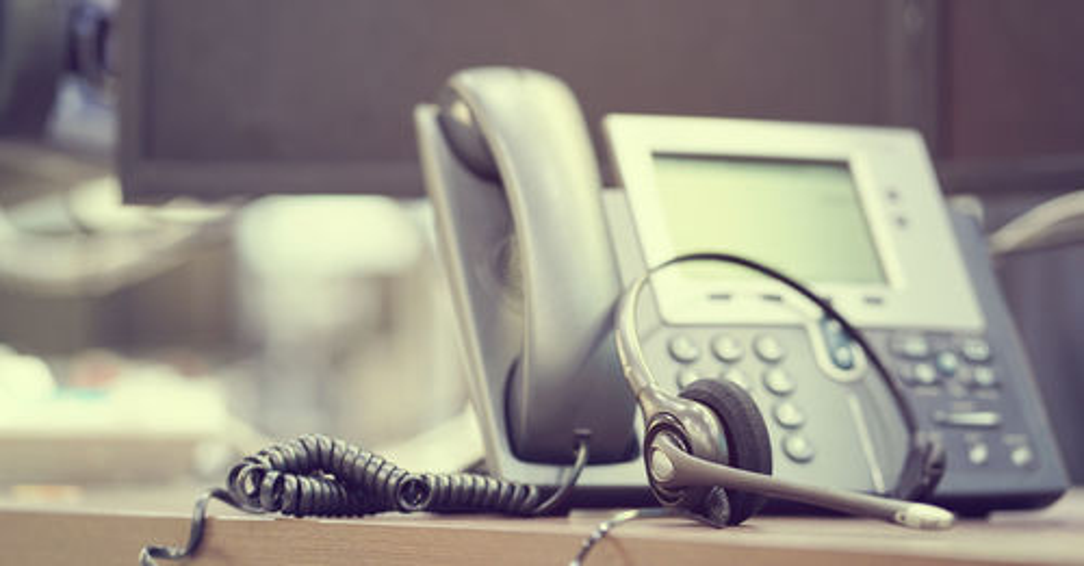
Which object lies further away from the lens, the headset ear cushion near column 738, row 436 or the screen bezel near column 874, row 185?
The screen bezel

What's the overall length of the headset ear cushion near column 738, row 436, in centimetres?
4.6 centimetres

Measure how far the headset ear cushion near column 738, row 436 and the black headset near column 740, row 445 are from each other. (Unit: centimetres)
0.3 centimetres

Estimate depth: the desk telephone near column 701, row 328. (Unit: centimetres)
86.2 centimetres

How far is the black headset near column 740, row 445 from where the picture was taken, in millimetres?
717 millimetres

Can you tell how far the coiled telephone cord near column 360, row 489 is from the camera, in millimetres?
774 millimetres

